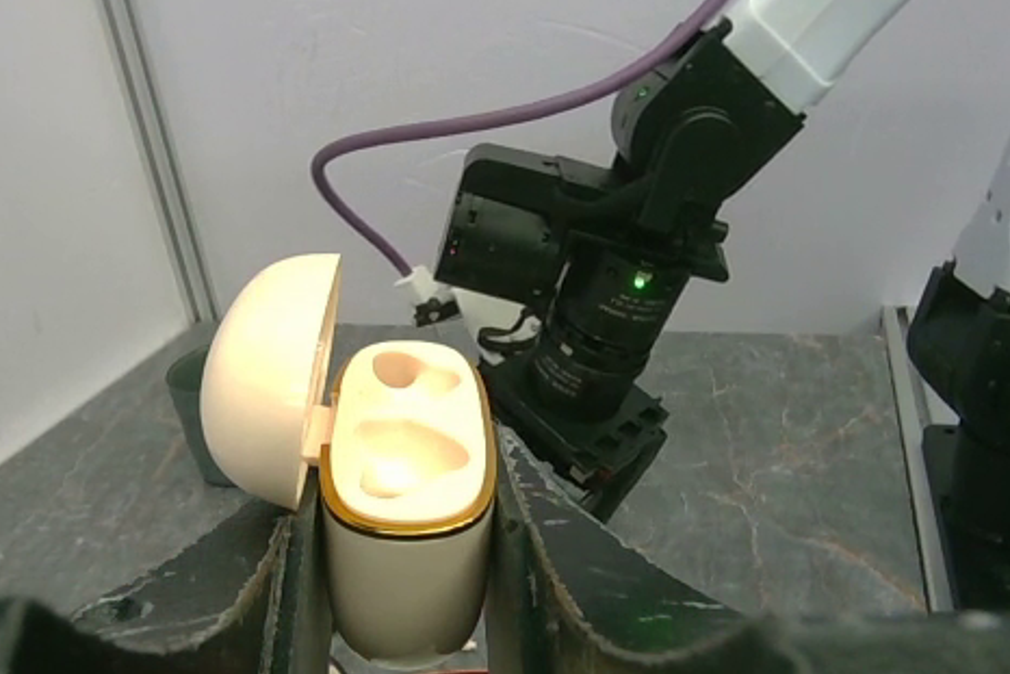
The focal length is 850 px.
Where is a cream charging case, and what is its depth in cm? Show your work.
Pixel: (404, 449)
Edges: (249, 283), (481, 603)
Apparent span = √((481 − 249)² + (603 − 283)²) = 395 px
Real span ≈ 5.2 cm
Distance = focal length × real span ÷ apparent span = 850 × 5.2 ÷ 395 = 11.2 cm
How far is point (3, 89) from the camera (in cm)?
76.8
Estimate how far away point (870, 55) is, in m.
0.661
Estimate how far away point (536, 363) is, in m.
0.452
